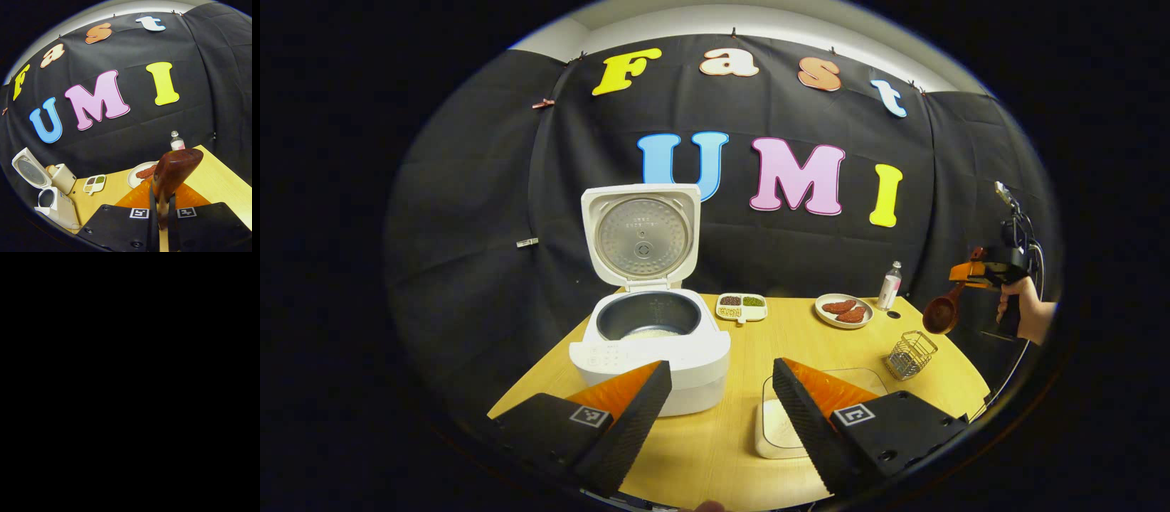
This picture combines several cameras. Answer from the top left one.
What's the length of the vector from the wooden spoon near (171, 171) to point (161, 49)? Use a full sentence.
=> The 3D distance between the wooden spoon near (171, 171) and point (161, 49) comes to 82.7 cm.
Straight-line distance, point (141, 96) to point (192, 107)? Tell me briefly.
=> Point (141, 96) and point (192, 107) are 36.9 cm apart.
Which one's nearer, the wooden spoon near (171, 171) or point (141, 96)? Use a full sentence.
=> The nearer to the camera, of the wooden spoon near (171, 171) and point (141, 96), is the wooden spoon near (171, 171).
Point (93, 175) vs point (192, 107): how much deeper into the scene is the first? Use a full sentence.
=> Behind point (192, 107), at a greater camera distance, sits point (93, 175), by 10.4 cm.
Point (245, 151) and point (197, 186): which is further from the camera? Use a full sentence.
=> Checking point (245, 151) against point (197, 186), the farther from the camera turns out to be point (245, 151).
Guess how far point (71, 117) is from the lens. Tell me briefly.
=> The distance between the lens and point (71, 117) is 66.8 cm.
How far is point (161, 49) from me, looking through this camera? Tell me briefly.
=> From the lens, point (161, 49) is about 57.4 cm away.
